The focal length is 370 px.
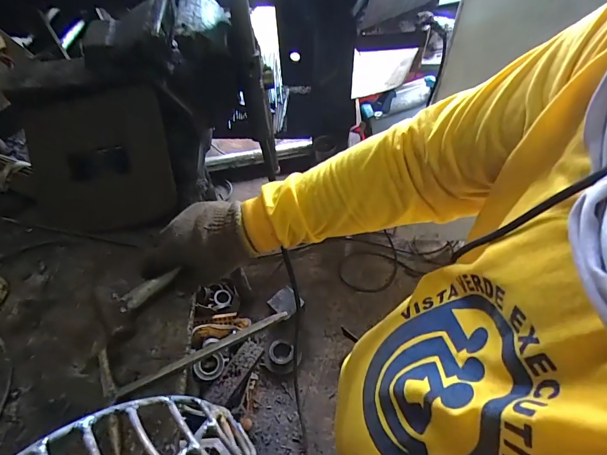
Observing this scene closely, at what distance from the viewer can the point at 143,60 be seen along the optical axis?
1.533ft

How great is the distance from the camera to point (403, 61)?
1.282 meters

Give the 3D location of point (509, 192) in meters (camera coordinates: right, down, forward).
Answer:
(0.159, -0.027, 0.280)

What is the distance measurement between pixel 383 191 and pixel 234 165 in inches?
55.06

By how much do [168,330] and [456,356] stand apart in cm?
34.3

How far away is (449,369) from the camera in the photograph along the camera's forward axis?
0.817 ft

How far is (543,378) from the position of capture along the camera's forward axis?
0.616ft

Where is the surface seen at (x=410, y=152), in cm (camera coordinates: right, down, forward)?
(10.1, -7.0, 34.4)

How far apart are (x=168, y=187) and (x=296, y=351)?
910mm

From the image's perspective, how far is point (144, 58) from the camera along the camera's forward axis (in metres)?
0.466

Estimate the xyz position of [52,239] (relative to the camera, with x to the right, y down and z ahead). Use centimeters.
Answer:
(-36.2, 1.7, 53.8)

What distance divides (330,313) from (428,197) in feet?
3.472

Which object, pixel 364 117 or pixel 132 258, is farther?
pixel 364 117

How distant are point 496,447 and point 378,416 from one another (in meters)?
0.103

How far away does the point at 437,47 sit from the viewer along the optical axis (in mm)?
1421

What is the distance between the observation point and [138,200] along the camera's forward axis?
0.527 metres

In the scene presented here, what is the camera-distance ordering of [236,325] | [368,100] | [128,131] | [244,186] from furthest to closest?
1. [244,186]
2. [368,100]
3. [236,325]
4. [128,131]

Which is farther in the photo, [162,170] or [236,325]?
[236,325]

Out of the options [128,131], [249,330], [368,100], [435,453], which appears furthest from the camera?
[368,100]

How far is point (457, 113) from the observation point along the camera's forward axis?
31.0 centimetres

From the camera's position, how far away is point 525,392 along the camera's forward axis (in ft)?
0.630

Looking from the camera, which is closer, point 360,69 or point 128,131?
point 128,131

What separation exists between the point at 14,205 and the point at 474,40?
1.190 m
